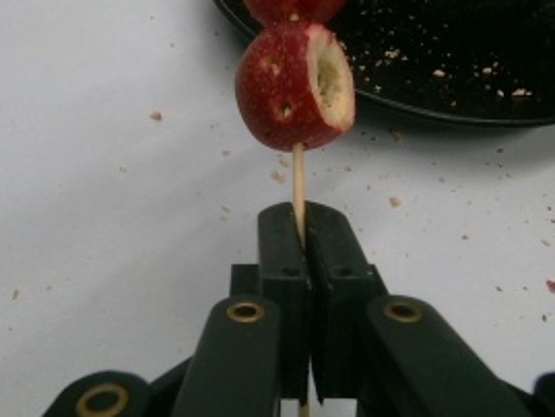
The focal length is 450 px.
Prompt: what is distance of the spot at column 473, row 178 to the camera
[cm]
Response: It's roughly 18.1 centimetres from the lens.

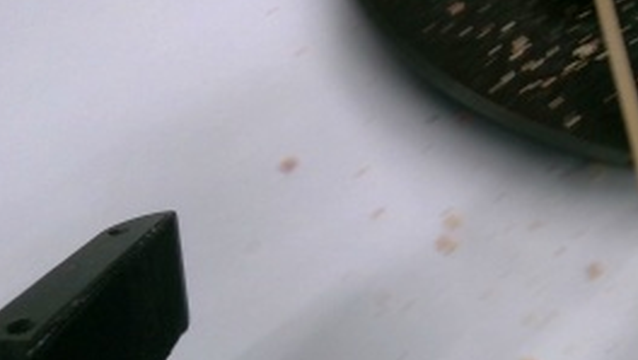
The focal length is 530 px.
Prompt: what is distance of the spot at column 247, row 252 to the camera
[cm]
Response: It's roughly 15.3 centimetres from the lens.

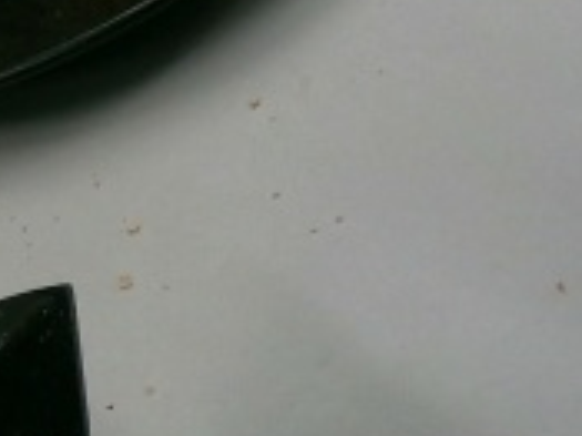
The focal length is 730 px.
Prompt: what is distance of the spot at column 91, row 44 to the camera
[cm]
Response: It's roughly 16.3 centimetres from the lens.

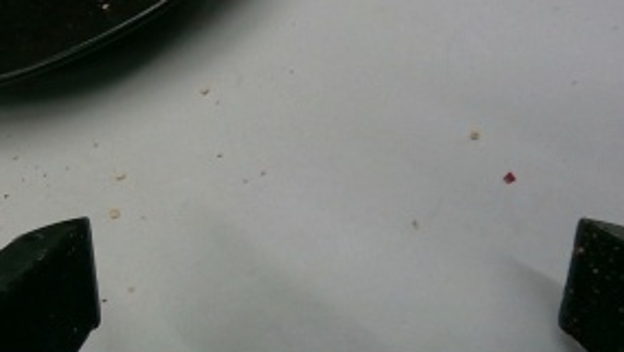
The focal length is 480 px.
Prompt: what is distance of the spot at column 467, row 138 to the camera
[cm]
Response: It's roughly 13.1 centimetres from the lens.

